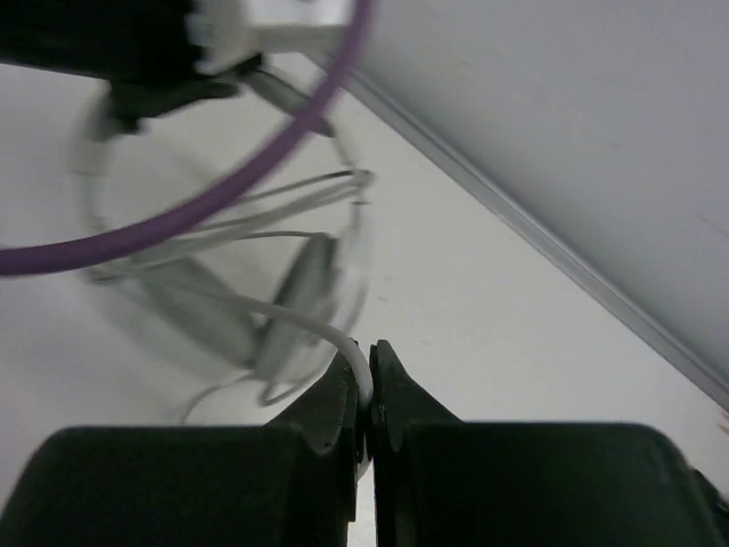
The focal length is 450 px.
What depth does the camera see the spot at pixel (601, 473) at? The scene depth at the spot at pixel (601, 473) is 0.032 metres.
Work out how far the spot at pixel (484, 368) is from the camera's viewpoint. In this image, the depth of the spot at pixel (484, 368) is roughly 0.541 metres.
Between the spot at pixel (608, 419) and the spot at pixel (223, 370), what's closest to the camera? In this photo, of the spot at pixel (608, 419) and the spot at pixel (223, 370), the one closer to the camera is the spot at pixel (223, 370).
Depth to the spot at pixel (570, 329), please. The distance between the lens and the spot at pixel (570, 329) is 0.599 metres.
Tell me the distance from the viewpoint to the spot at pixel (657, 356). From the lens, the spot at pixel (657, 356) is about 0.630 metres away.
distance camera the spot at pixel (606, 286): The camera is separated from the spot at pixel (606, 286) by 0.656 metres.
